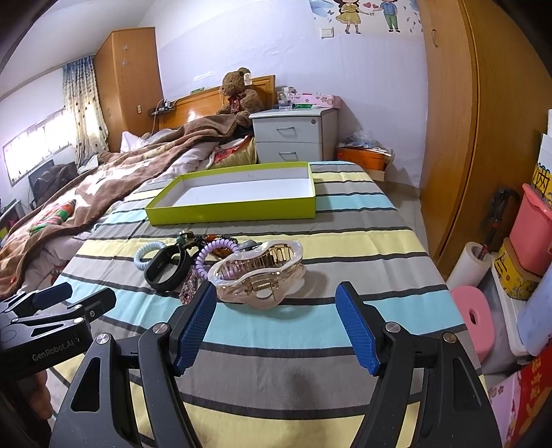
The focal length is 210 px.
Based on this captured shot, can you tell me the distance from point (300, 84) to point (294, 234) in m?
1.442

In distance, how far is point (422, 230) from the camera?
996 mm

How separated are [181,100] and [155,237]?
2.026 meters

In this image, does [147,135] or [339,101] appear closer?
[339,101]

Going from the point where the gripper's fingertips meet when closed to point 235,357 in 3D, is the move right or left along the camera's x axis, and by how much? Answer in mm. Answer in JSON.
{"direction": "left", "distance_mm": 32}

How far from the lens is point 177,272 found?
0.214 m

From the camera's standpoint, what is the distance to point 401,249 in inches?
8.78

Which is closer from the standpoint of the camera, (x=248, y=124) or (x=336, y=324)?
(x=336, y=324)

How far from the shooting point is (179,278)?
0.215m

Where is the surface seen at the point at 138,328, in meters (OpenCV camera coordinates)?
(-0.139, 0.099, 0.168)

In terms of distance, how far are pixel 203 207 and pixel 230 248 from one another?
97mm

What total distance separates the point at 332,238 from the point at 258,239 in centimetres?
9.2

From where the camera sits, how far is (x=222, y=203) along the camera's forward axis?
0.291 meters

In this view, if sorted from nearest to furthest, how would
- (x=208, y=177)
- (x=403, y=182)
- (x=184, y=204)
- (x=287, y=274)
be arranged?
1. (x=287, y=274)
2. (x=184, y=204)
3. (x=208, y=177)
4. (x=403, y=182)

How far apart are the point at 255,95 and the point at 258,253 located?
50.82 inches

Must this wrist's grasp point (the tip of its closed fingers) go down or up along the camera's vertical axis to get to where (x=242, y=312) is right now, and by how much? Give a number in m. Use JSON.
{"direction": "down", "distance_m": 0.038}

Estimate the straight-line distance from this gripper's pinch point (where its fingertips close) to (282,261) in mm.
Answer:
80

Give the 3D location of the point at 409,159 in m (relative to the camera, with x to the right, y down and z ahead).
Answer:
(0.928, -0.498, 1.187)

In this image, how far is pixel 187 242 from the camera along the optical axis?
27.8 cm

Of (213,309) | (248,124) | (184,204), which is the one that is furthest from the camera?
(248,124)

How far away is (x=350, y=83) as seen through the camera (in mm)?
1090

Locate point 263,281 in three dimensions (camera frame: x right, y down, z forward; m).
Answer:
(-0.009, 0.042, 0.177)

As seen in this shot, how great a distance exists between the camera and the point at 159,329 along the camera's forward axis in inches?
2.77

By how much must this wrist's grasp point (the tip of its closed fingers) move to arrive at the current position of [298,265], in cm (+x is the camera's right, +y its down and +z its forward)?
(2.1, -0.5, 6.1)

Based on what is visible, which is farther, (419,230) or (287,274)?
(419,230)

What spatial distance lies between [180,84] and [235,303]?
236.9cm

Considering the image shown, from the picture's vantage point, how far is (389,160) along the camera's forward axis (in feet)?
3.560
